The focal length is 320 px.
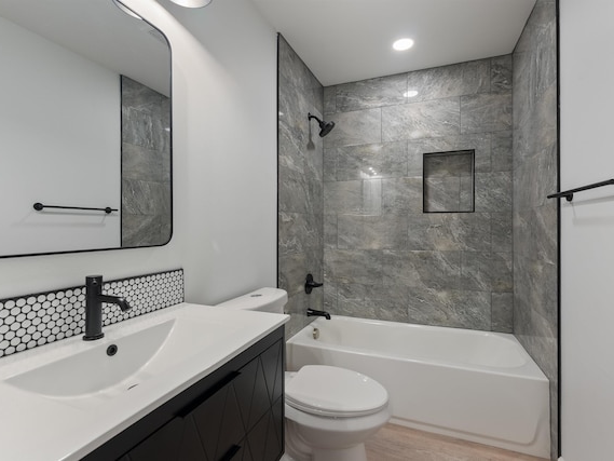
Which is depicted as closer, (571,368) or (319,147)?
(571,368)

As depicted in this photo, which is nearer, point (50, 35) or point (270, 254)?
point (50, 35)

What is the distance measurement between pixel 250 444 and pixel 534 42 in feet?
8.42

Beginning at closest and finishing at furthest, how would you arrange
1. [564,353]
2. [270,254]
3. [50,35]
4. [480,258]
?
[50,35]
[564,353]
[270,254]
[480,258]

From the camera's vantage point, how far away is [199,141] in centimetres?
151

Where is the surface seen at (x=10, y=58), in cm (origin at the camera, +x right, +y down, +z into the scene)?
(-79, -46, 87)

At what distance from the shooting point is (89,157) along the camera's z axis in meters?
1.06

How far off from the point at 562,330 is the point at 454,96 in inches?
74.8

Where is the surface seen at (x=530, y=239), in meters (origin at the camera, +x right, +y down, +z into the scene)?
(1.42, 0.05, 2.01)

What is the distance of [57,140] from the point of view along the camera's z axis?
97 cm

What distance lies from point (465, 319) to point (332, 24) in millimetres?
2407

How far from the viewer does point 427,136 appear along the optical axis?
2667 mm

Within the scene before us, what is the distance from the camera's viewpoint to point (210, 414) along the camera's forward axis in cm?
83

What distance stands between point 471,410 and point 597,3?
2.06 meters

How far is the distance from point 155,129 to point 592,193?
1776 millimetres

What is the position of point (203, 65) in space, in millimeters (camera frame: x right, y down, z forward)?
(-491, -784, 1533)

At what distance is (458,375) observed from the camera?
1917 mm

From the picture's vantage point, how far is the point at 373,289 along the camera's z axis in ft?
9.36

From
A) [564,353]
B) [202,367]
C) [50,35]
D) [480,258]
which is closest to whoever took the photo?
[202,367]

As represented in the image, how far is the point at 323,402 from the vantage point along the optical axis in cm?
151

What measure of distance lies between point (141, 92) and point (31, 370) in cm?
98

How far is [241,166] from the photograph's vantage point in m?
1.83

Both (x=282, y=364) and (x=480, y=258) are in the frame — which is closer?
(x=282, y=364)
